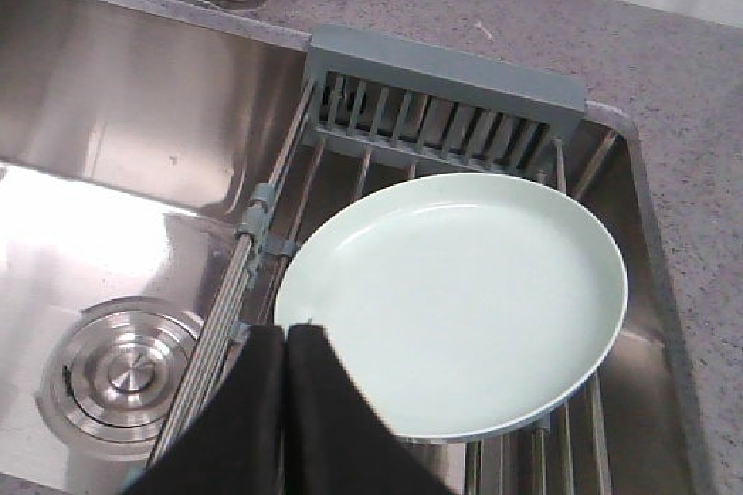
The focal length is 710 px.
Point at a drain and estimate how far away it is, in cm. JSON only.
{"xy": [114, 370], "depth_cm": 53.3}
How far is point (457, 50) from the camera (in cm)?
51.7
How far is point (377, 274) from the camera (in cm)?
42.6
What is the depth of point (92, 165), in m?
0.635
